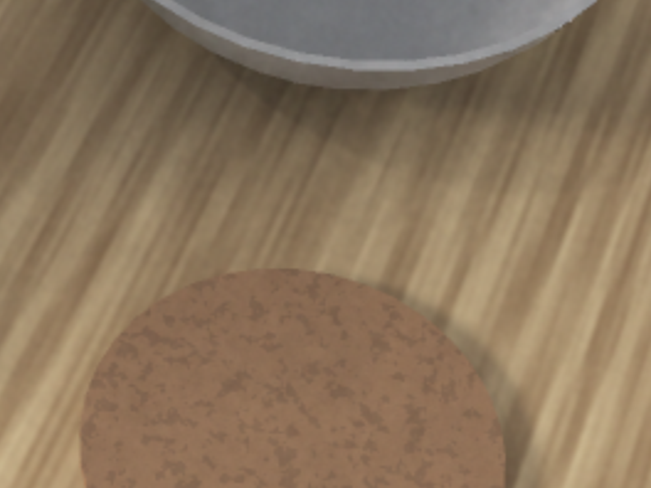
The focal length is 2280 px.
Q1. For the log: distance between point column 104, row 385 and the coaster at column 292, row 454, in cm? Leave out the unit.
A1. 4.8

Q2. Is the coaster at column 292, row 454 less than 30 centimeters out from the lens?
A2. No

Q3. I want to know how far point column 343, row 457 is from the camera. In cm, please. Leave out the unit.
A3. 53.9

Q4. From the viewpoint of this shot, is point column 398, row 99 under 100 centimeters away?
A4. Yes

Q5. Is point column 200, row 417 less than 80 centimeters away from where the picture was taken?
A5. Yes

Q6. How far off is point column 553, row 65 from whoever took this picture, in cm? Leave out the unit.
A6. 62.6

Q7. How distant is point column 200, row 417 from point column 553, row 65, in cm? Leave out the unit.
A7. 15.4

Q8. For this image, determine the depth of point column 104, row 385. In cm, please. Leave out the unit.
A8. 54.3

